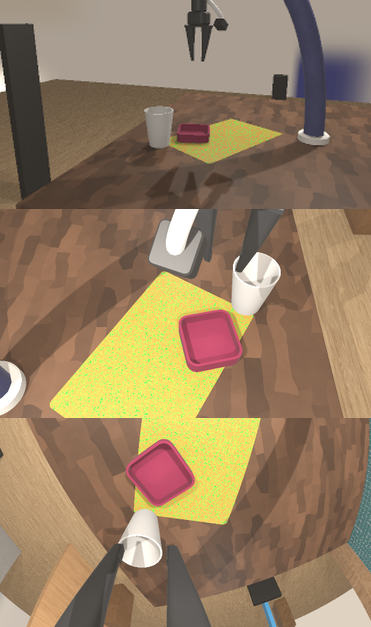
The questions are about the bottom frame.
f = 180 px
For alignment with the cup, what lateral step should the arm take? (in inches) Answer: left by 1.6
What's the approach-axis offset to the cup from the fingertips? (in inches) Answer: 7.4
